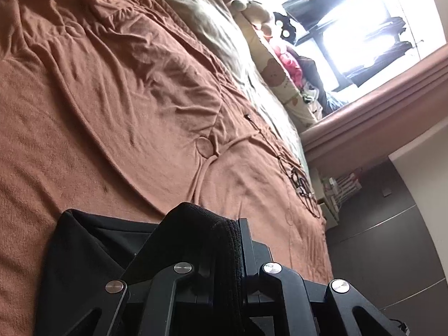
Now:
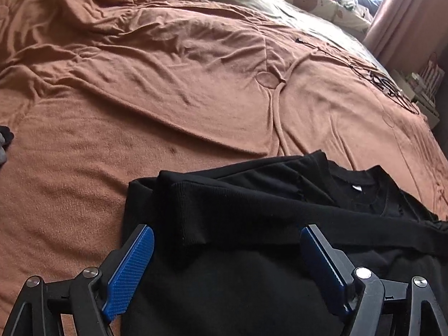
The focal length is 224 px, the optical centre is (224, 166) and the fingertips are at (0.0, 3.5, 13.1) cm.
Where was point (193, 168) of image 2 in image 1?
[117, 214]
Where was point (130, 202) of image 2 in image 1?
[60, 229]
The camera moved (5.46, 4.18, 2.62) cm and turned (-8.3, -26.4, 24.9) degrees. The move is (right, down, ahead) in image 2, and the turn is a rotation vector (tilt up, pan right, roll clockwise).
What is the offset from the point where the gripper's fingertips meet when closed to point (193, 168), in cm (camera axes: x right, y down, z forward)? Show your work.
Match in image 1: (117, 214)
Lens distortion: too large to triangulate
Estimated depth: about 25.6 cm
Right of the camera = (x - centre x) * depth / focal length = (193 - 224) * 25.6 / 224 = -3.5 cm
Down from the camera = (y - centre y) * depth / focal length = (168 - 166) * 25.6 / 224 = 0.2 cm
From the fingertips = (right, down, depth) - fingertips = (-3.5, 0.2, 25.6) - (0.0, 3.5, 13.1) = (-3.5, -3.3, 12.5) cm
Between the fingers? no
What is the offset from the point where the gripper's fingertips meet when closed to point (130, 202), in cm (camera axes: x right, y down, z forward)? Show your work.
Match in image 1: (60, 229)
Lens distortion: too large to triangulate
Estimated depth: about 19.5 cm
Right of the camera: about -8.8 cm
Down from the camera: about 3.4 cm
From the fingertips = (right, down, depth) - fingertips = (-8.8, 3.4, 19.5) - (0.0, 3.5, 13.1) = (-8.8, -0.1, 6.4) cm
Between the fingers? no
